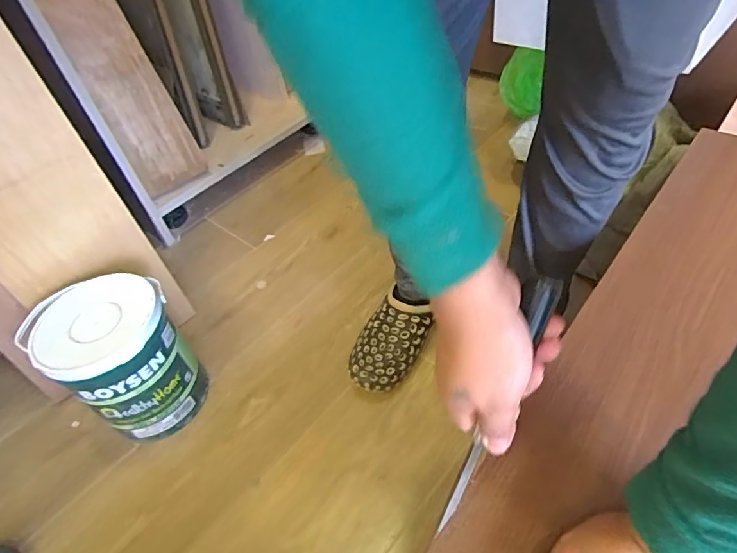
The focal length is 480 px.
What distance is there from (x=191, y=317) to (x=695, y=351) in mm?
793

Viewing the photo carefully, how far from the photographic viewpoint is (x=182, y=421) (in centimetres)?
76.2

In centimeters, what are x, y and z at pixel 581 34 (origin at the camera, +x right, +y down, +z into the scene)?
(19.4, -22.1, 42.9)

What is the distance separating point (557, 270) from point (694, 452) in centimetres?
39.4

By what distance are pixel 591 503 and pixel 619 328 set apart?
6.93 inches

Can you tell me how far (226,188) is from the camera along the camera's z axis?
1.200m

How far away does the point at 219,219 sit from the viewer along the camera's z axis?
113.9cm

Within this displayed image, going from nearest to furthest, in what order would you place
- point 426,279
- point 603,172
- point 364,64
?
1. point 364,64
2. point 426,279
3. point 603,172

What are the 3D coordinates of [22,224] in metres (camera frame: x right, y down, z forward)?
(-0.481, -0.072, 0.665)

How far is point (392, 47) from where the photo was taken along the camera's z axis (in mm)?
264

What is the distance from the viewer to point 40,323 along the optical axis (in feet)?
2.197

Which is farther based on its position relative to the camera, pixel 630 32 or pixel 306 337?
pixel 306 337

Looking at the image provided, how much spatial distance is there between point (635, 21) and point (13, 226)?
30.33 inches

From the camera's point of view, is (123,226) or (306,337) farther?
(306,337)

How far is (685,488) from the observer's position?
272 millimetres

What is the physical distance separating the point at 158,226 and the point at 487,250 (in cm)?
90.3

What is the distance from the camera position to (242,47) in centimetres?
120.3

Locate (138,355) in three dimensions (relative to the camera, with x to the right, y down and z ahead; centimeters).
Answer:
(-30.8, 10.6, 64.2)

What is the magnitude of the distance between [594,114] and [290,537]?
2.051 feet

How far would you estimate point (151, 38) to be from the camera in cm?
99.1

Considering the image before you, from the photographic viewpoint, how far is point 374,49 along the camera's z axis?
0.261m

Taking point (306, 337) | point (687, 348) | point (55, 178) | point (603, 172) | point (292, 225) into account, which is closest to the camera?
point (687, 348)

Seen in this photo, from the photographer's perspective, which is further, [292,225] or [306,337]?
[292,225]
